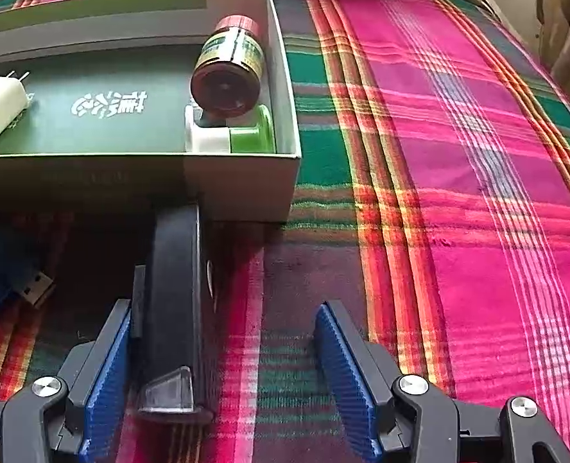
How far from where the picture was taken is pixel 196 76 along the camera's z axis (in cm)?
16.0

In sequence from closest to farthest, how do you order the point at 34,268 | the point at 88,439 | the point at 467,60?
the point at 88,439 < the point at 34,268 < the point at 467,60

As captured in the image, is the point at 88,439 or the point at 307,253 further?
the point at 307,253

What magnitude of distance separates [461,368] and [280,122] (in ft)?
0.384

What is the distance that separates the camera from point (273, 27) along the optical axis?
185 mm

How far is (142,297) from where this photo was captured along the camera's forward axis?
104 mm

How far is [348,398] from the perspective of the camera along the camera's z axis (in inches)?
3.57

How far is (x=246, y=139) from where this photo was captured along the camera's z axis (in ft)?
0.449

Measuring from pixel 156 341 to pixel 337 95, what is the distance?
16.1cm

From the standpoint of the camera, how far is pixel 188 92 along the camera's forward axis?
0.189 meters

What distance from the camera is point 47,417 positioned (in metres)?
0.064

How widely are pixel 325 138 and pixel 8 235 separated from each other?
0.143 metres

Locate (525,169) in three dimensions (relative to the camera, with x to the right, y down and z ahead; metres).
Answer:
(0.137, -0.032, 0.191)

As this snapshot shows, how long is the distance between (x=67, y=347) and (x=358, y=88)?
19.0 cm

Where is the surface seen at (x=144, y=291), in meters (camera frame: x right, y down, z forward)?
(-0.039, 0.017, 0.105)

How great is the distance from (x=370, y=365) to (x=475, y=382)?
0.202 feet

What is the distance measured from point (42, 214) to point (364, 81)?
0.183 m

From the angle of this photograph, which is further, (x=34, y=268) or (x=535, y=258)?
(x=535, y=258)

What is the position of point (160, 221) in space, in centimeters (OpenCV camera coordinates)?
(-3.8, -0.3, 11.7)

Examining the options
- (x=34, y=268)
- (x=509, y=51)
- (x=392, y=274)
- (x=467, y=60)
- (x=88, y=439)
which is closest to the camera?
(x=88, y=439)

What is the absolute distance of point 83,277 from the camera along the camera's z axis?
127 millimetres

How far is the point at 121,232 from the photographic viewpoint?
139 mm
